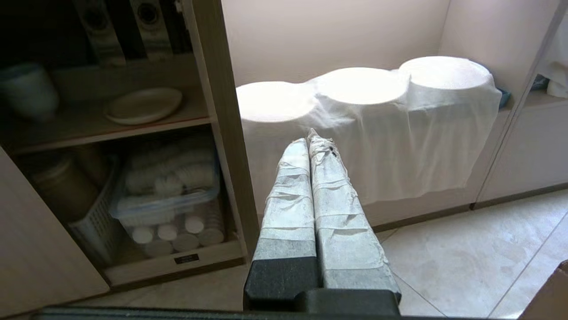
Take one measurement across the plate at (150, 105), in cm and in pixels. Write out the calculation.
Physical size: about 20.0 cm
Endpoints: (104, 114), (181, 99)
Apparent size = sqrt((181 - 104)^2 + (114 - 99)^2) = 78 px
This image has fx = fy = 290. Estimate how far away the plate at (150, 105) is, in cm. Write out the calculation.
Distance = focal length * physical size / apparent size = 290 * 20.0 / 78 = 74.4 cm
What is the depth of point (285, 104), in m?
0.76
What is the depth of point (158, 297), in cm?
88.5
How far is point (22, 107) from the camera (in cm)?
73.9
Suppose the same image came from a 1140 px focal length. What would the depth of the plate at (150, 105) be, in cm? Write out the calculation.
Distance = focal length * physical size / apparent size = 1140 * 20.0 / 78 = 292.3 cm
